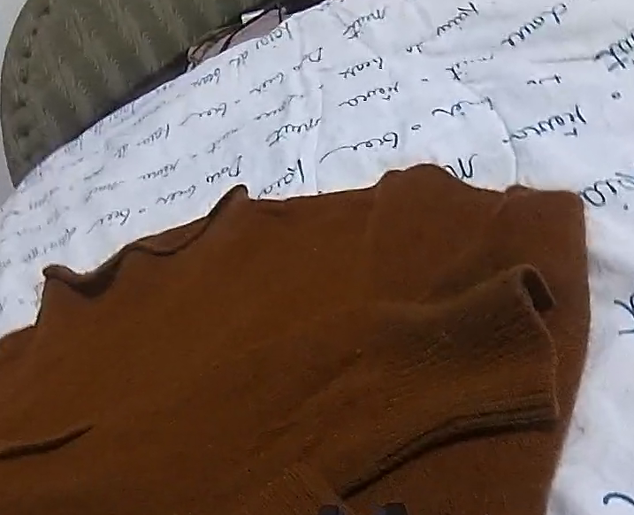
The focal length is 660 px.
**Question:** Tell me which of the surface at (123, 175) and the surface at (629, 326) sits nearer to the lens.
**Answer:** surface at (629, 326)

**Question:** Tell me which of the surface at (103, 88) and the surface at (240, 425) sits nearer to the lens.
**Answer:** surface at (240, 425)

**Question:** Tell me which of the surface at (171, 114) and the surface at (94, 510) sits nearer to the lens.
**Answer:** surface at (94, 510)

**Question:** What's the spatial distance between the surface at (240, 425) and the surface at (103, 88)? [centimetres] Number only.
**Answer:** 110.6

